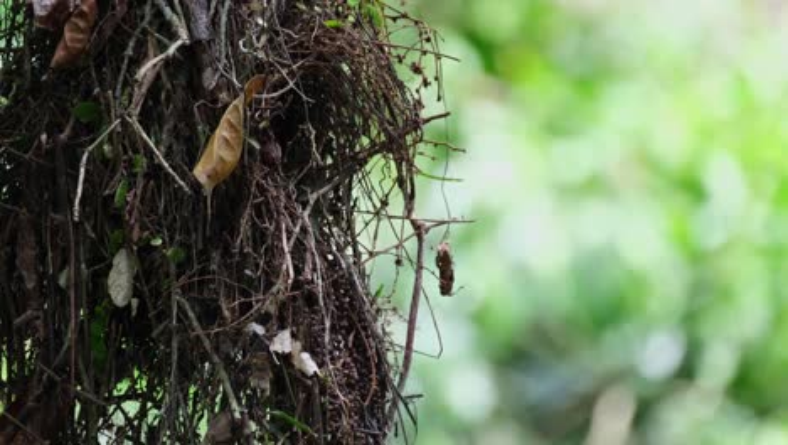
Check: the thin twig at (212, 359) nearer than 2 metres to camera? yes
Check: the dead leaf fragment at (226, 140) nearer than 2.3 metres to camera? yes
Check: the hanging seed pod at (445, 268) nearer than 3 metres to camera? yes
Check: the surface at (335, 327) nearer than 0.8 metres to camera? no
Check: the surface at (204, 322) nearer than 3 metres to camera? yes
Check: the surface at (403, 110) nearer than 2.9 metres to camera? yes
